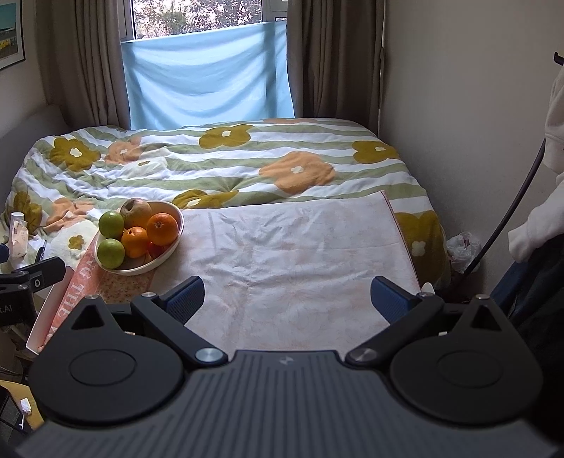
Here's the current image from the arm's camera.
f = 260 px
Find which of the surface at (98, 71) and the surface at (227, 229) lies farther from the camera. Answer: surface at (98, 71)
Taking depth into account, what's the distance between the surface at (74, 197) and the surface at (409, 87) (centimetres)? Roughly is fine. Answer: 170
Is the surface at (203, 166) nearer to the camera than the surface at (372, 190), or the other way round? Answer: surface at (372, 190)
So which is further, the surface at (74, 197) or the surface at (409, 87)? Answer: surface at (409, 87)
